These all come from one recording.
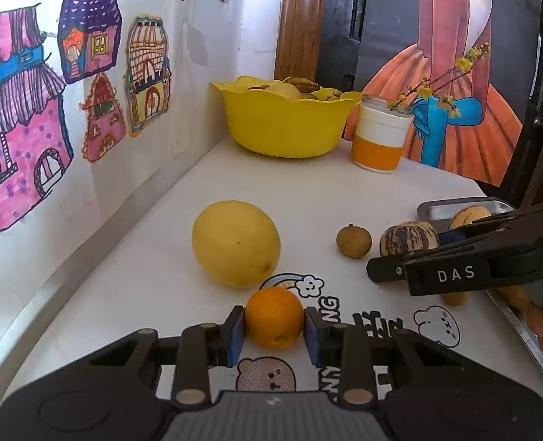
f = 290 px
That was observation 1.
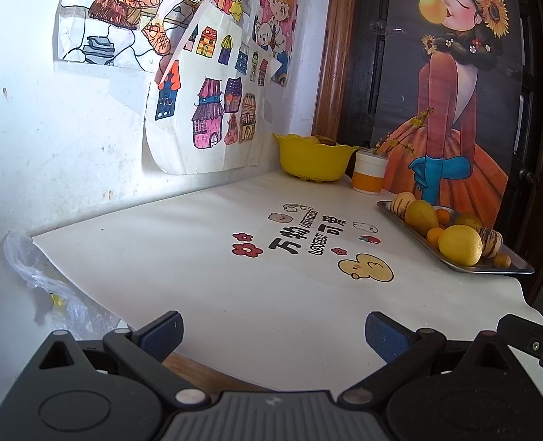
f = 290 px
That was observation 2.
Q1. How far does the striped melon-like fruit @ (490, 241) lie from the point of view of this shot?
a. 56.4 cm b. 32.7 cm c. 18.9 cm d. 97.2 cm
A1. b.

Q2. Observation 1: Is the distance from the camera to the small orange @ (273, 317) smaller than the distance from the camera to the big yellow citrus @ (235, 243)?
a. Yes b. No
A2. a.

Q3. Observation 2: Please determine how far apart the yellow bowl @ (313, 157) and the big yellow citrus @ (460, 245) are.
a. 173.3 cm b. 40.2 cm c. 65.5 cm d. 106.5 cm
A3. b.

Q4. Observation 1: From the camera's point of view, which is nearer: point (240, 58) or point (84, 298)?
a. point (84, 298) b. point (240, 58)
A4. a.

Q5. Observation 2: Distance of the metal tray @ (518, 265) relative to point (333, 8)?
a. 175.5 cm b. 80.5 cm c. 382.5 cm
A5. b.

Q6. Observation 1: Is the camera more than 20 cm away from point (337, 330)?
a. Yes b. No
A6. b.

